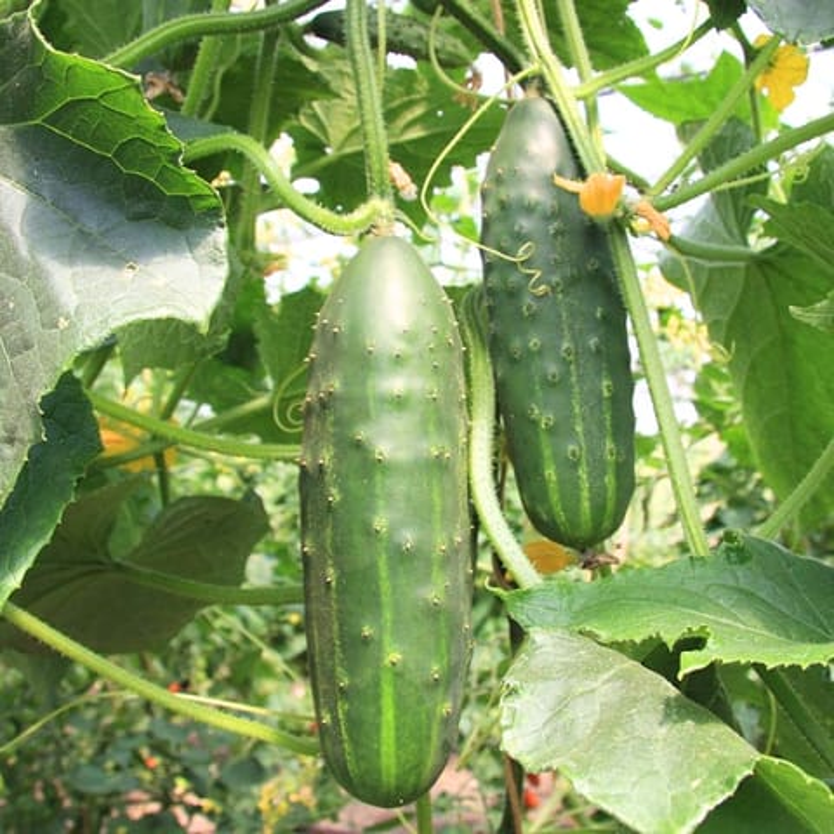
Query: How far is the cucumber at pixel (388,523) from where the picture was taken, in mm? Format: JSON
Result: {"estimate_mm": 592}
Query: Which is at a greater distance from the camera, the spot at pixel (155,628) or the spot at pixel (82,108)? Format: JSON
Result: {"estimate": "spot at pixel (155,628)"}
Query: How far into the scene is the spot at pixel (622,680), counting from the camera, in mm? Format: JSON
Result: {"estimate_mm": 552}
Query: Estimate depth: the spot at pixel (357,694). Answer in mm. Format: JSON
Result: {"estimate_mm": 592}
